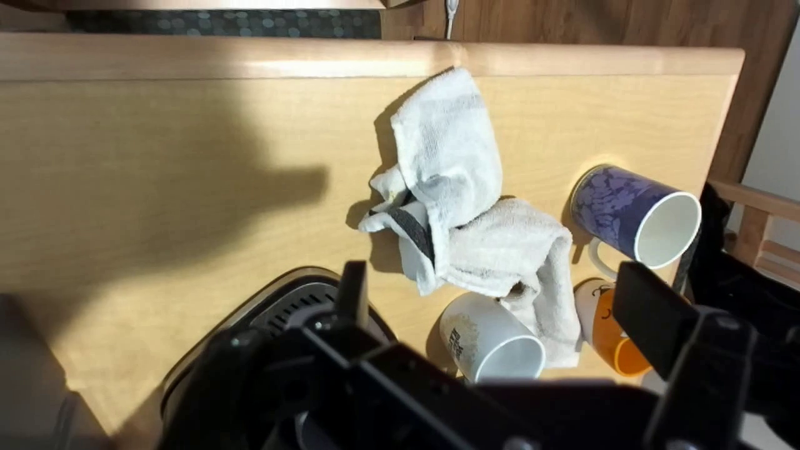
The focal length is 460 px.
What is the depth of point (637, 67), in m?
0.457
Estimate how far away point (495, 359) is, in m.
0.456
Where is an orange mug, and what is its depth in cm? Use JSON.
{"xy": [607, 338], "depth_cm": 49.3}
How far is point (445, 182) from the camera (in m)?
0.362
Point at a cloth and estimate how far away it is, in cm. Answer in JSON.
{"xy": [440, 186], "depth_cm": 36.2}
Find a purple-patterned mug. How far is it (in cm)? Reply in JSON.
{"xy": [640, 214], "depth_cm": 41.7}
